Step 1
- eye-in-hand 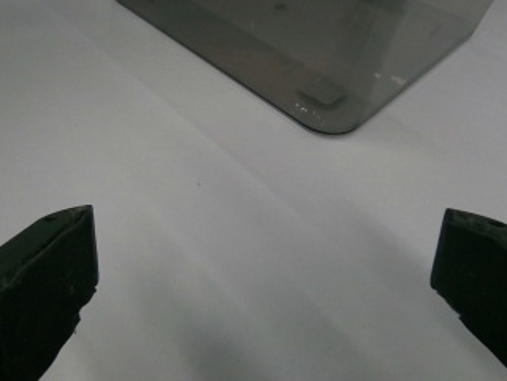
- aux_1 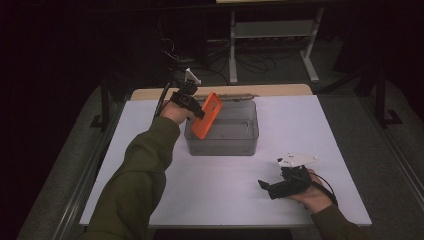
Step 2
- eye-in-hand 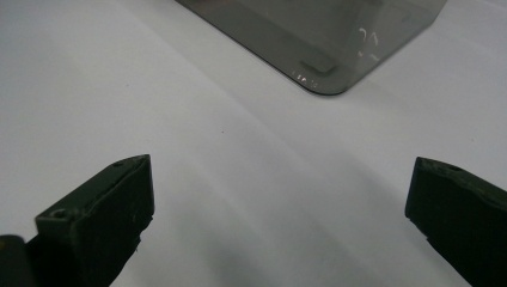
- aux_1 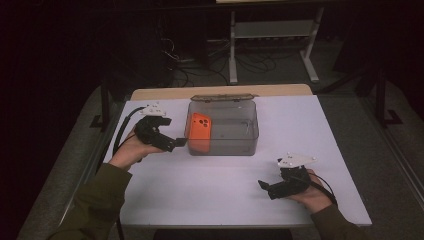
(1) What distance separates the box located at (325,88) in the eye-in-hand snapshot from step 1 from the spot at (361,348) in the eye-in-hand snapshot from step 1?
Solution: 13.9 centimeters.
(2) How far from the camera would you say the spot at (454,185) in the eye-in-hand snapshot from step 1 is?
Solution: 16.8 centimeters.
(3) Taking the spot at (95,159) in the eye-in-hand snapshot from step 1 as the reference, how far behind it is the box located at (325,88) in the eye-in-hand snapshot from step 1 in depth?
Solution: 3.4 centimeters.
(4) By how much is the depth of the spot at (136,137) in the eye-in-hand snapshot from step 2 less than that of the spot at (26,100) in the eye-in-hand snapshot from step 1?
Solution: 3.5 centimeters.
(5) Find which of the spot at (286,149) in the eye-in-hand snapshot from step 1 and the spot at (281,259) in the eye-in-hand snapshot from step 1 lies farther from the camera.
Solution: The spot at (286,149) in the eye-in-hand snapshot from step 1.
